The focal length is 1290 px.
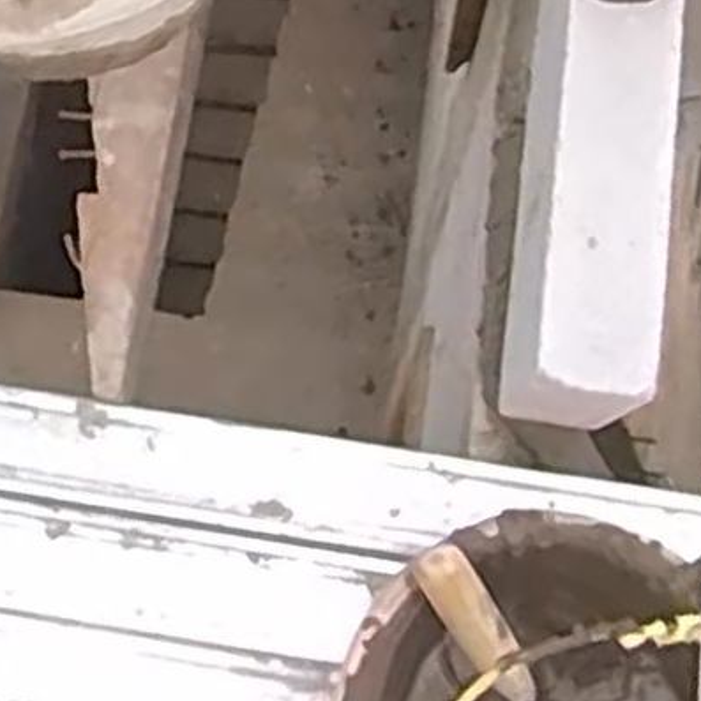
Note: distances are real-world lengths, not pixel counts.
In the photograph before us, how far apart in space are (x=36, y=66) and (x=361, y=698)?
1.321 ft

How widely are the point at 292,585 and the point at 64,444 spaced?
0.201m

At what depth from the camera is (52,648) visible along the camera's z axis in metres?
0.958

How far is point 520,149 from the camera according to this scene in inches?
40.49

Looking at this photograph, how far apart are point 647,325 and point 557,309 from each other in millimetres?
56

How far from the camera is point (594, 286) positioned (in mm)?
795

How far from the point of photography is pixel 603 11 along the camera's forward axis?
0.823 metres

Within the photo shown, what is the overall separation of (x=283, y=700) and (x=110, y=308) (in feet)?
1.016

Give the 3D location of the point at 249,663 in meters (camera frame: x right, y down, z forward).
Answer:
(-0.073, 0.222, 0.960)

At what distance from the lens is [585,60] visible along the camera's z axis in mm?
815

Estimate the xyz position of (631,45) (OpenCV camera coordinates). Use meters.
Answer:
(0.184, -0.200, 0.825)

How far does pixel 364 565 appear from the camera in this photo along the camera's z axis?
97.0 cm

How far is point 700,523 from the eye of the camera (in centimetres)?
98.6

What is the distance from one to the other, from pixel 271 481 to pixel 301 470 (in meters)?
0.024

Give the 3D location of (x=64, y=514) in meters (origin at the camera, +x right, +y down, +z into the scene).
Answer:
(-0.212, 0.120, 0.972)

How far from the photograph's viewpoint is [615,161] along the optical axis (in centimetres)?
80.5

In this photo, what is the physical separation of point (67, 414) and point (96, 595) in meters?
0.135

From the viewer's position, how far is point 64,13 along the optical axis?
1.495 ft
